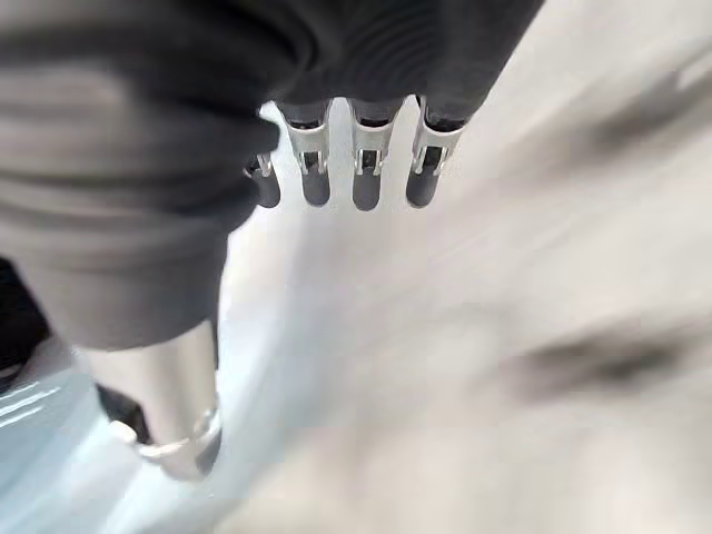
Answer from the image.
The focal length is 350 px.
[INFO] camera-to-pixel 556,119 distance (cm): 42.0
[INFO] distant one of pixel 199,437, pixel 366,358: pixel 366,358
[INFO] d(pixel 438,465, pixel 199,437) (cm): 47.5
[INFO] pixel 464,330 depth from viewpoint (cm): 45.4
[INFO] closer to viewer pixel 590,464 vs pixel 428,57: pixel 428,57
